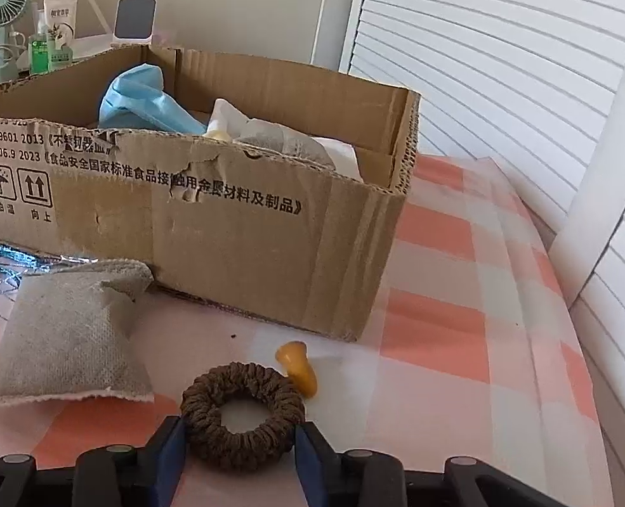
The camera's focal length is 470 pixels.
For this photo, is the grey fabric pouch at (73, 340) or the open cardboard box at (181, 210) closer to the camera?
That would be the grey fabric pouch.

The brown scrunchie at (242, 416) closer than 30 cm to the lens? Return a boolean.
True

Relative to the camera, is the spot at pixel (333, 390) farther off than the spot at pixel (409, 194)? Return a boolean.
False

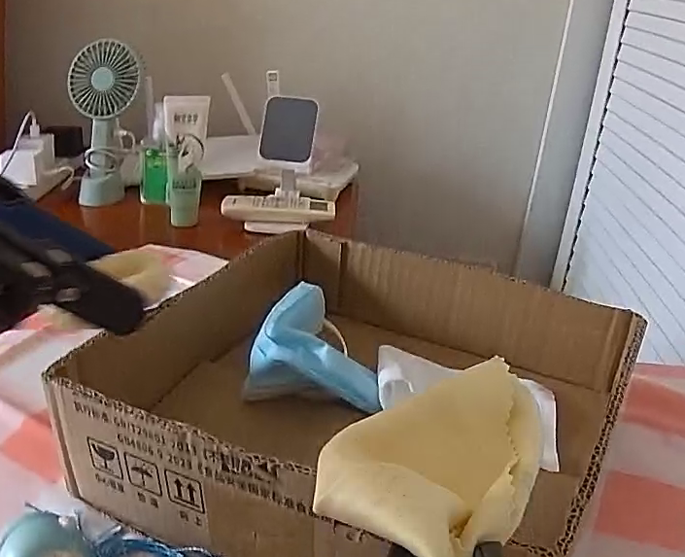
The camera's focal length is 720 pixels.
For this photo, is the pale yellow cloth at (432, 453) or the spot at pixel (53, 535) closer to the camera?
That would be the pale yellow cloth at (432, 453).

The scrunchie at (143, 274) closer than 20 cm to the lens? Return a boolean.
False

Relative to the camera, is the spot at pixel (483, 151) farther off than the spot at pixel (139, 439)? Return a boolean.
True

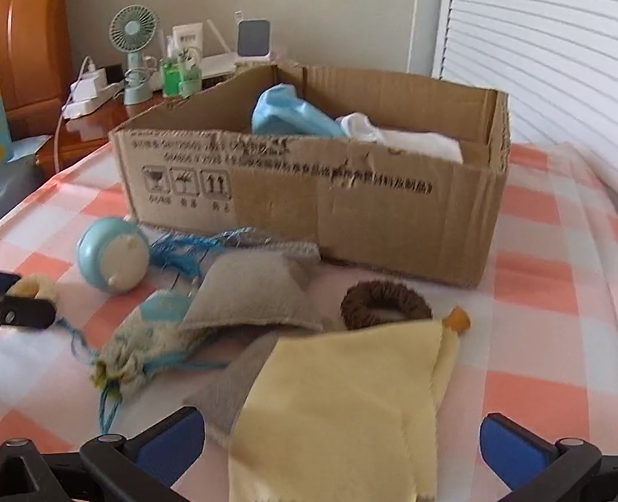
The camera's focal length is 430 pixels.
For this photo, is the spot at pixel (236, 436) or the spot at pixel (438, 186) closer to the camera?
That would be the spot at pixel (236, 436).

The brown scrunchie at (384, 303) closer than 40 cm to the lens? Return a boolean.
True

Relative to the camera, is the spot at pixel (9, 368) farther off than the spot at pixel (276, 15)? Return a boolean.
False

